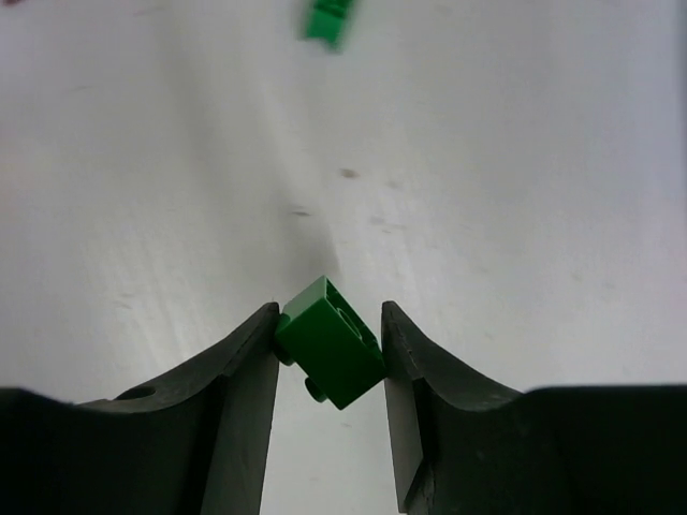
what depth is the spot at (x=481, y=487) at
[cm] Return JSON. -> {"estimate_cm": 4.8}
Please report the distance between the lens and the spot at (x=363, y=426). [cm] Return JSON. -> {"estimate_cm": 21.5}
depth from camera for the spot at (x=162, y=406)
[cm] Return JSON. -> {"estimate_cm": 6.5}
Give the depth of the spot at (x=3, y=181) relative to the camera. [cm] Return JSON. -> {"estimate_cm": 16.9}
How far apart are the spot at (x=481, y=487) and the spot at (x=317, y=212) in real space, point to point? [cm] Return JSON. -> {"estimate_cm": 15.1}
